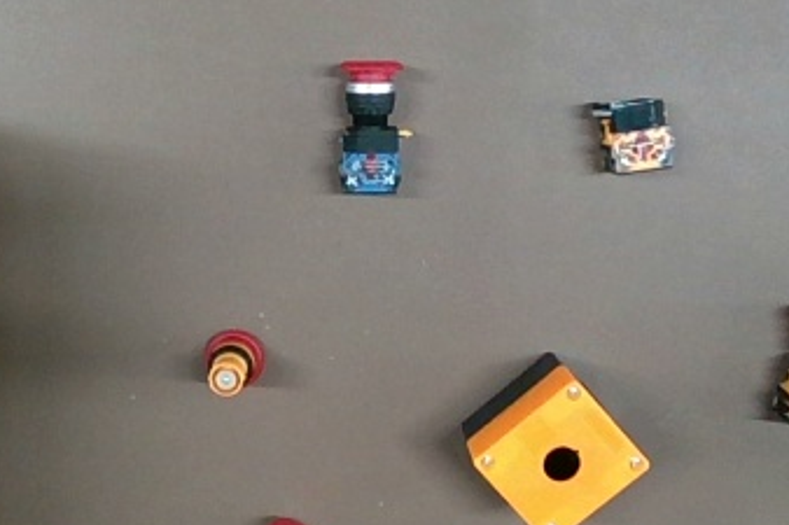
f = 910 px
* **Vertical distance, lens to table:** 0.563 metres
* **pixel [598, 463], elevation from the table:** 0.062 metres
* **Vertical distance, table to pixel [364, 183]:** 0.026 metres
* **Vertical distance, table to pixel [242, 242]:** 0.000 metres
